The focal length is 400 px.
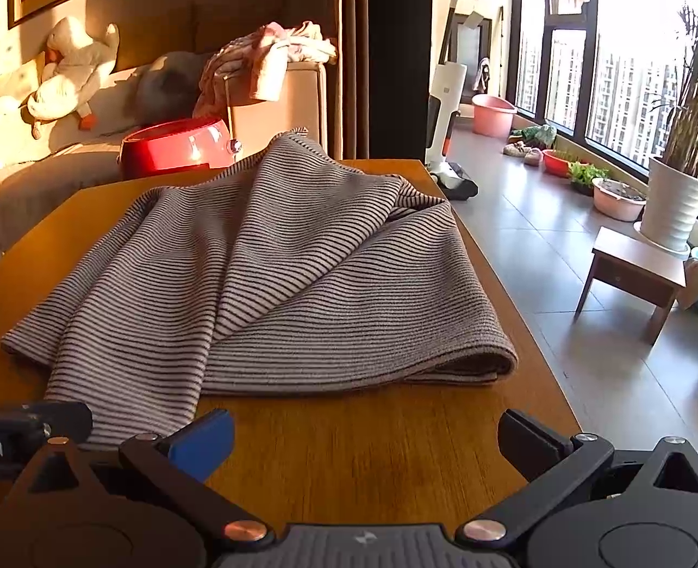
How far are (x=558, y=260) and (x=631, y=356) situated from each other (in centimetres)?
54.6

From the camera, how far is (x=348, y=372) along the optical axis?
0.20 m

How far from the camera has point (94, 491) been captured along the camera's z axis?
0.05 metres

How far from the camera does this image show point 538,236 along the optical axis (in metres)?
1.59

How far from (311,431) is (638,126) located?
2738 mm

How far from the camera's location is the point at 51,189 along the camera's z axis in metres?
0.97

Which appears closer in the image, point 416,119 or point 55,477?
point 55,477

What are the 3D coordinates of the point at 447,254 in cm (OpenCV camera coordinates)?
(7.0, -2.1, 28.6)

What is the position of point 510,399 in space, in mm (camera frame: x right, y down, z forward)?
(81, 57, 187)

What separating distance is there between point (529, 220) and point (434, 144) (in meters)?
0.56

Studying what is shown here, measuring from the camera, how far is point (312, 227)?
28.8 cm

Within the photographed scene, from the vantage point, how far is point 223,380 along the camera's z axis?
0.637 ft

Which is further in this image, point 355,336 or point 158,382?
point 355,336

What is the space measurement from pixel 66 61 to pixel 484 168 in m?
2.42

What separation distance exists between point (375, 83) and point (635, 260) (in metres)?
1.02

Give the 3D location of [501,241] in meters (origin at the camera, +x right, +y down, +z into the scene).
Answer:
(0.604, -0.175, 1.534)

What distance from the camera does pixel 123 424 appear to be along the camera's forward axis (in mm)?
154

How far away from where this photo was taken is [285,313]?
0.769ft

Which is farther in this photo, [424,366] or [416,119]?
[416,119]

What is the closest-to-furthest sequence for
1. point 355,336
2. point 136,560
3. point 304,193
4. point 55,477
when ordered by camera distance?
point 136,560 < point 55,477 < point 355,336 < point 304,193

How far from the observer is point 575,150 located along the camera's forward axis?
2434 mm

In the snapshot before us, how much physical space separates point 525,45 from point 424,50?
260.1cm

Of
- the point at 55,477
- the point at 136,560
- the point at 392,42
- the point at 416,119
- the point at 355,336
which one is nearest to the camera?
the point at 136,560
